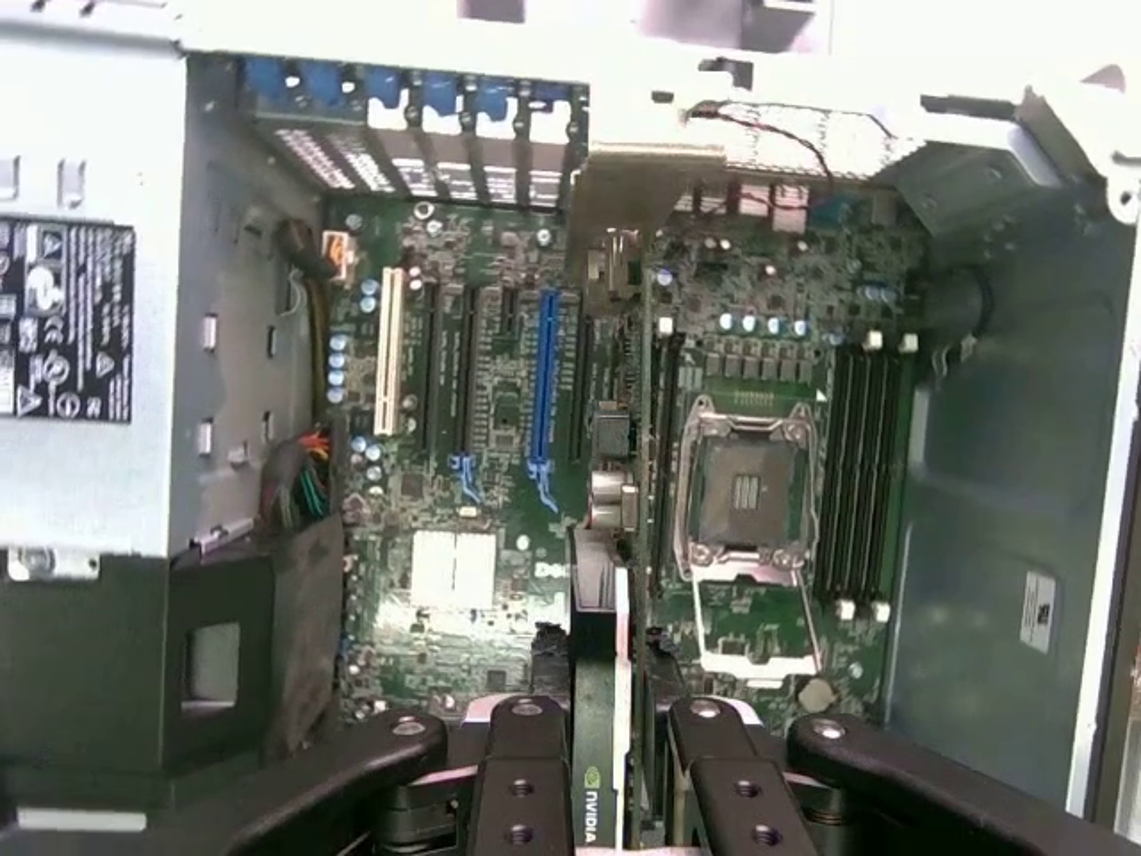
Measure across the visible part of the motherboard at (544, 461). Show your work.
Real span ≈ 30.3 cm
Edge pixels: (350, 461), (901, 461)
Apparent span = 901 - 350 = 551 px
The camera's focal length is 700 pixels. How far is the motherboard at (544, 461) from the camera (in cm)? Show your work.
Distance = focal length * real span / apparent span = 700 * 30.3 / 551 = 38.5 cm
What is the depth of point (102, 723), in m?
0.23
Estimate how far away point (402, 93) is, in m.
0.26
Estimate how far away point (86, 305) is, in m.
0.22
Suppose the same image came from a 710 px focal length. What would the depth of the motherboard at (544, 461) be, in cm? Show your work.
Distance = focal length * real span / apparent span = 710 * 30.3 / 551 = 39.0 cm
